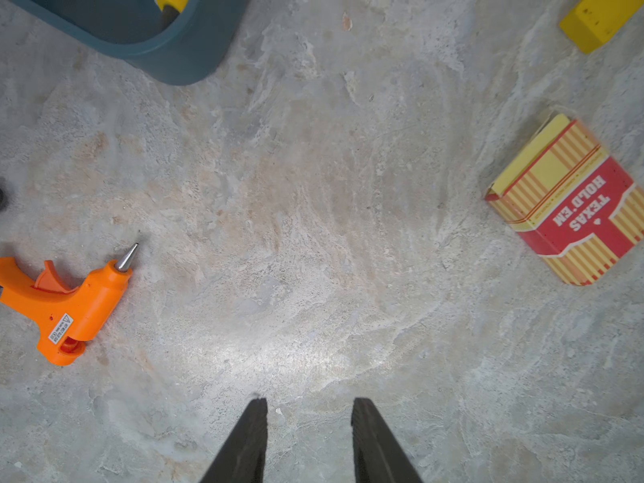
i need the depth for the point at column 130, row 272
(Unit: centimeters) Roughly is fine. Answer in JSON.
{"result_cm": 23}
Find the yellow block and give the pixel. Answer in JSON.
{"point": [599, 21]}
